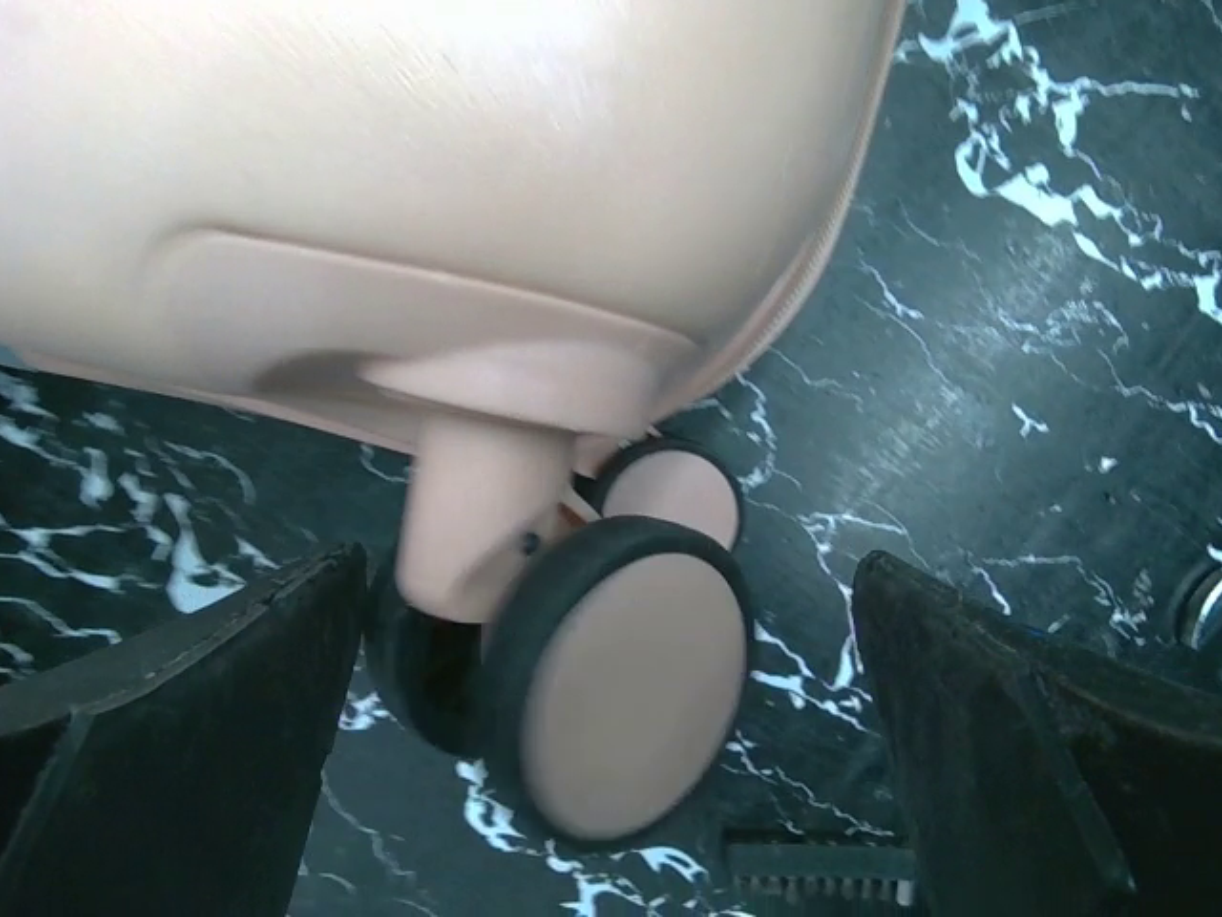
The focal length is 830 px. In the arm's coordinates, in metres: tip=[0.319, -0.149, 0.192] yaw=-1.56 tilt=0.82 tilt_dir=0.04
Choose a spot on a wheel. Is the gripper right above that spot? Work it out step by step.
Wheel: pixel (665, 482)
Spot straight below the gripper: (621, 496)
Offset right in the image ~ 0.015 m
Offset up in the image ~ 0.005 m
Image right, in the arm's axes = (cos(yaw), sin(yaw)) = (cos(-1.56), sin(-1.56)) = (0.011, -1.000)
Image up, in the arm's axes = (-sin(yaw), cos(yaw)) = (1.000, 0.011)
Move = offset right * image right + offset up * image up = 0.015 * (0.011, -1.000) + 0.005 * (1.000, 0.011) = (0.005, -0.015) m
Goal = tip + move = (0.319, -0.149) + (0.005, -0.015) = (0.324, -0.164) m
Length of the move = sqrt(0.005**2 + (-0.015)**2) = 0.016 m
Lined up (within 0.02 m)? 0.016 < 0.02, so yes
